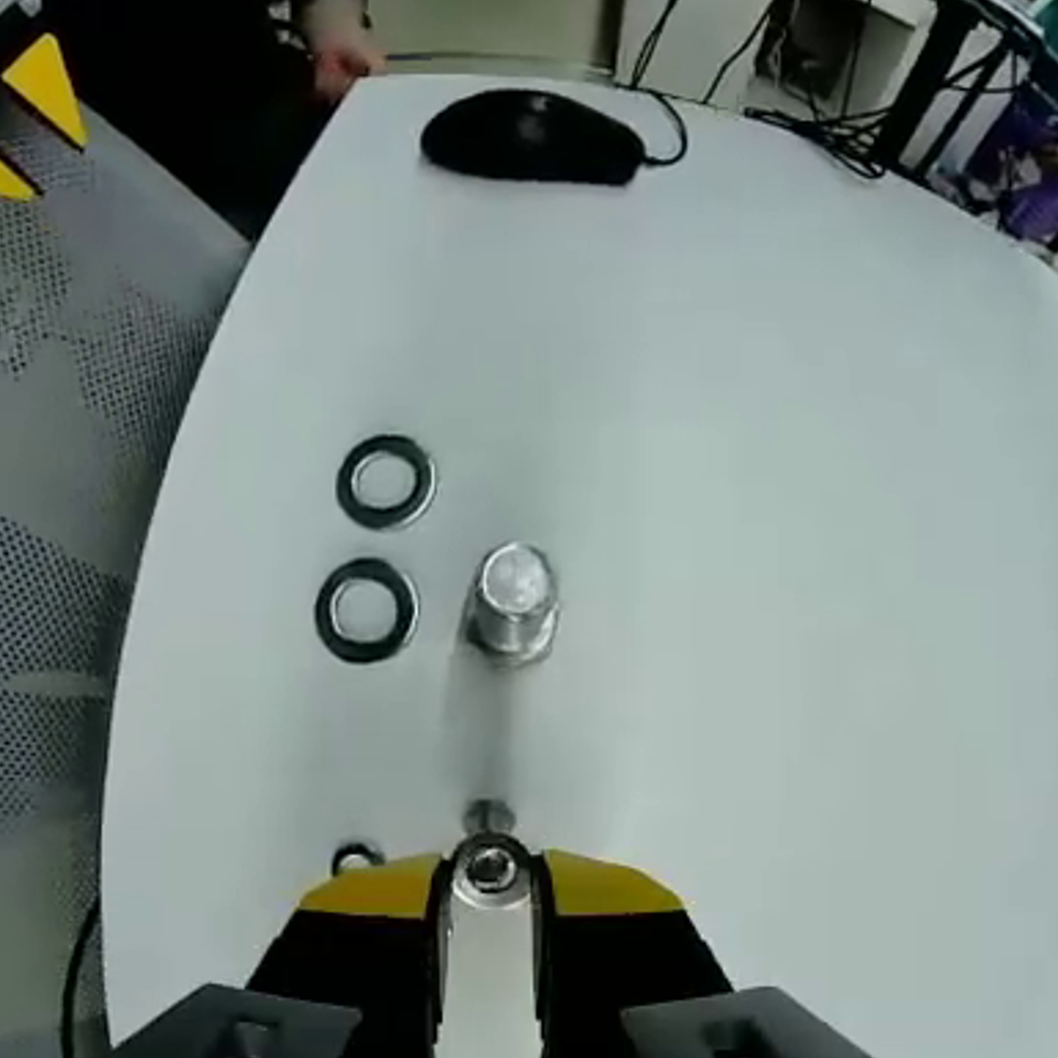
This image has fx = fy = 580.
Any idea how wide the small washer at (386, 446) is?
The small washer at (386, 446) measures 3.6 centimetres across.
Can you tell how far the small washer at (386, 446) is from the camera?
The picture puts the small washer at (386, 446) at a depth of 20.4 centimetres.
